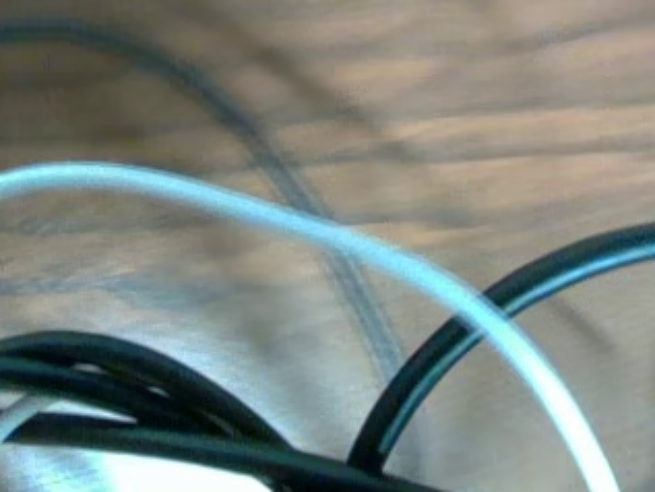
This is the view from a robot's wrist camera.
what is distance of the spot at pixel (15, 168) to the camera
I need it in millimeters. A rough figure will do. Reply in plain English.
162 mm or so.
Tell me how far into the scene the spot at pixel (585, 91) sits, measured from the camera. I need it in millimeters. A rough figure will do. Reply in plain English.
Its depth is about 211 mm.
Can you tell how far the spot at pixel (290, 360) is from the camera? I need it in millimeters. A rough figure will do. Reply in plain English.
Close to 184 mm.
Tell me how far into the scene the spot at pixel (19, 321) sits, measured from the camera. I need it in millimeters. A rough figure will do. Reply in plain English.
Its depth is about 163 mm.
